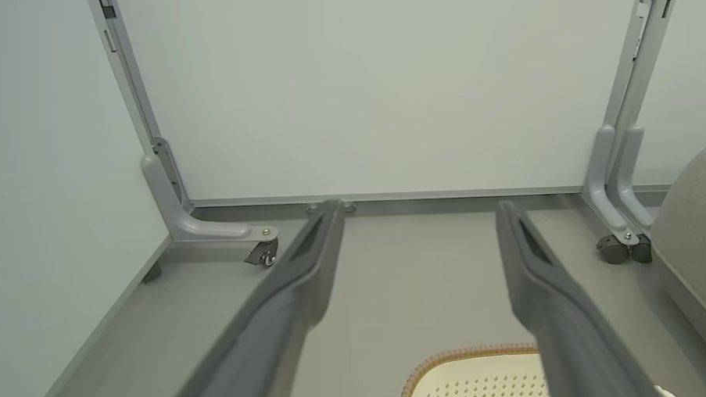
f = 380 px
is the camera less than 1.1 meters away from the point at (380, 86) Yep
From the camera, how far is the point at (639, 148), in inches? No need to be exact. Around 31 inches
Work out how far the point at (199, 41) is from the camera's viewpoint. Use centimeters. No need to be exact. Around 74 centimeters
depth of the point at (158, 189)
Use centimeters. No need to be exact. Around 76 centimeters
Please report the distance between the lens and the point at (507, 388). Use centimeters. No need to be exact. Around 47 centimeters
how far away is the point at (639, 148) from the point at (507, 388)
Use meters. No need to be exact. Around 0.65 meters
